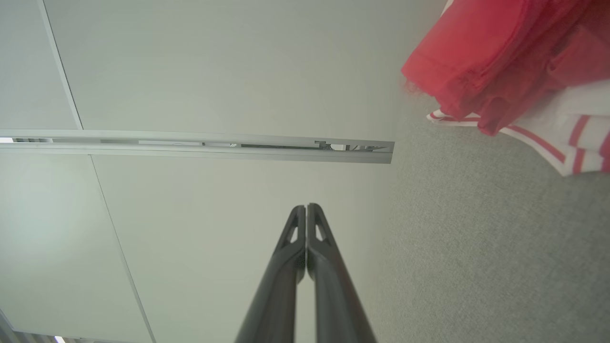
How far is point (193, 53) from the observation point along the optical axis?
64.6 centimetres

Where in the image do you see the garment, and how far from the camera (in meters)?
(500, 52), 0.117 meters

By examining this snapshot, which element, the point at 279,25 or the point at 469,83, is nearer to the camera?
the point at 469,83

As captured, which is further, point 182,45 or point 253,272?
point 253,272

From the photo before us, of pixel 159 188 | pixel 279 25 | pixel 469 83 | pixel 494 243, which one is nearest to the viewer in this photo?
pixel 469 83

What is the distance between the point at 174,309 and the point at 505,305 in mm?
1117

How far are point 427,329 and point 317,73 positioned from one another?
24.93 inches

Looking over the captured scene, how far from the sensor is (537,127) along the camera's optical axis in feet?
0.482

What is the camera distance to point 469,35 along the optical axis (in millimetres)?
140

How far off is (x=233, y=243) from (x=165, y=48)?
63.4 cm

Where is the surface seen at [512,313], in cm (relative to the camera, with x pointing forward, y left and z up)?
(14.8, -13.5, -8.0)

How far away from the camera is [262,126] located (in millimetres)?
713

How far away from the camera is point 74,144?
0.724 m

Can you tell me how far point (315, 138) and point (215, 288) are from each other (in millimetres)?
690

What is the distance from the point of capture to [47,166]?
75.1 centimetres

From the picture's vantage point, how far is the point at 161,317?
3.178ft

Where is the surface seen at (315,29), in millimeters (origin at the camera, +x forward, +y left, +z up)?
(613, -28, 427)

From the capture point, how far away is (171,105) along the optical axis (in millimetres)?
694
